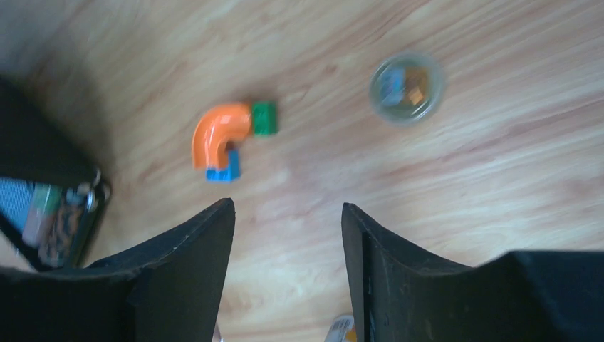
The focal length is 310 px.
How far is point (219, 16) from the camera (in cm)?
31.2
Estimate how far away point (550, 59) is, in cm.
22.2
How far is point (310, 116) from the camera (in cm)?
29.8
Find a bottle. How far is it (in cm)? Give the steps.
Location: (47, 213)
Opposite edges: (28, 212), (54, 219)
Apparent size = √((54 − 28)² + (219 − 212)²) = 27 px
True size ≈ 3.7 cm
Distance = focal length × true size / apparent size = 310 × 3.7 / 27 = 42.5 cm
